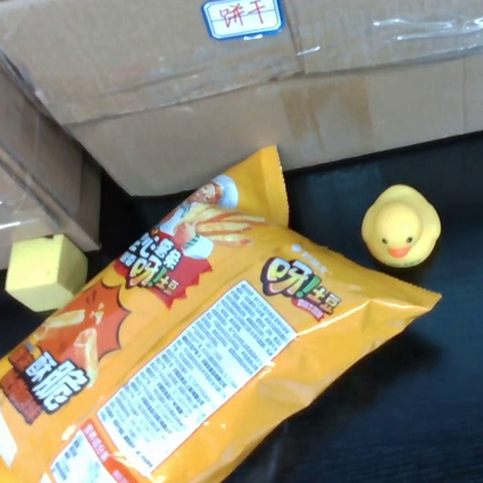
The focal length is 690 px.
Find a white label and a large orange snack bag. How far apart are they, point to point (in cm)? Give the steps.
White label: pixel (166, 402), depth ~ 34.4 cm
Large orange snack bag: pixel (216, 329), depth ~ 35.6 cm
Difference across the image ~ 4.2 cm
Depth difference = 35.6 - 34.4 = 1.2 cm
Distance = sqrt(difference across the image**2 + depth difference**2) = sqrt(4.2**2 + 1.2**2) = 4.4 cm
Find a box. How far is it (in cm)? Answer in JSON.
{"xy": [199, 42], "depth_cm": 35.6}
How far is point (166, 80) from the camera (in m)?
0.378
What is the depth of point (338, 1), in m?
0.341
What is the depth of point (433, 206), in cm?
44.7
